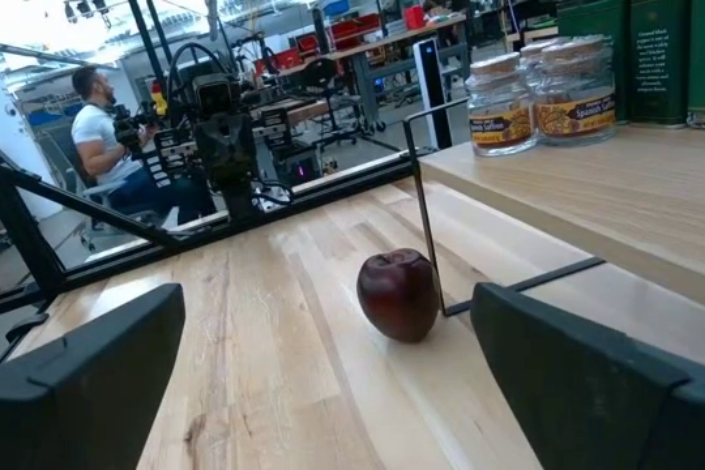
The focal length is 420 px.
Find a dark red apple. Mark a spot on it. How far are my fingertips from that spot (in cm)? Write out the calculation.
Where the fingertips would meet: at (332, 303), depth ≈ 10.9 cm
Dark red apple: at (398, 285), depth ≈ 32.9 cm
Ahead = object depth − fingertip depth = 32.9 − 10.9 = 22.0 cm
Right of the fingertips ≈ 7.3 cm
Down from the fingertips ≈ 2.3 cm
Total distance = √(ahead² + right² + down²) = √(22.0² + 7.3² + 2.3²) = 23.3 cm
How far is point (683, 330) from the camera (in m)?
0.29
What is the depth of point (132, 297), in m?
0.61
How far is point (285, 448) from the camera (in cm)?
29.7
